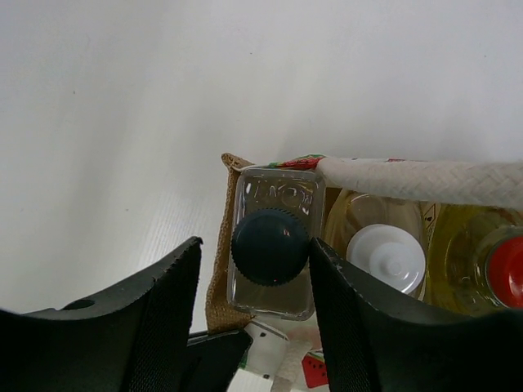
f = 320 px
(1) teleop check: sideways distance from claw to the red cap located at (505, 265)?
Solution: 9.3 cm right
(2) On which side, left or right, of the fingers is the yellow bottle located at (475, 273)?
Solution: right
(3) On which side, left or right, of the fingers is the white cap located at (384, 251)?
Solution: right
